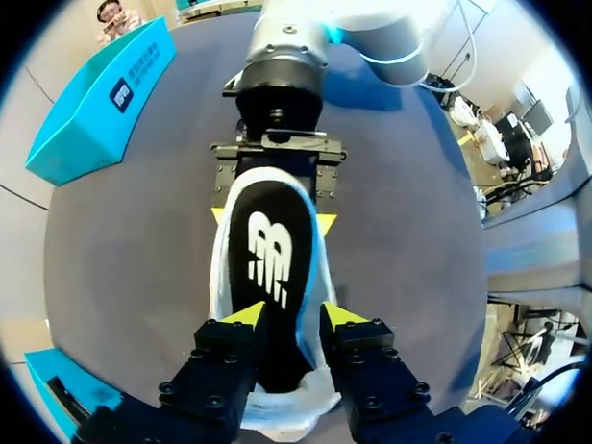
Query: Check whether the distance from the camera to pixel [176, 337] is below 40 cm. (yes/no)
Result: Yes
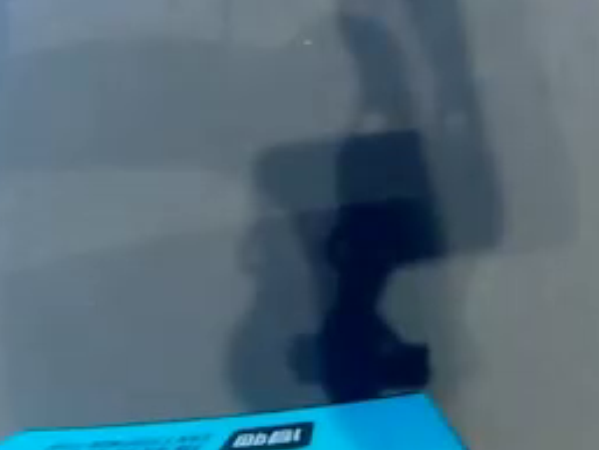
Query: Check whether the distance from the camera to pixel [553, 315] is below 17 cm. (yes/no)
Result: No
